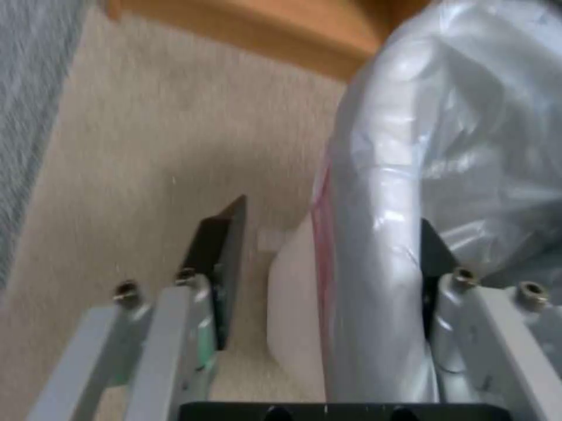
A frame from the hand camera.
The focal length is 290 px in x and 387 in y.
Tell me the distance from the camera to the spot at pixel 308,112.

426 mm

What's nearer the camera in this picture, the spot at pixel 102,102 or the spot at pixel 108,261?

the spot at pixel 108,261

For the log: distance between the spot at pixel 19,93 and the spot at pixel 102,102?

84 mm

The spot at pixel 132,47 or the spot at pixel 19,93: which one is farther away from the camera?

the spot at pixel 132,47

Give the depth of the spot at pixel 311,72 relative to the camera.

450 mm

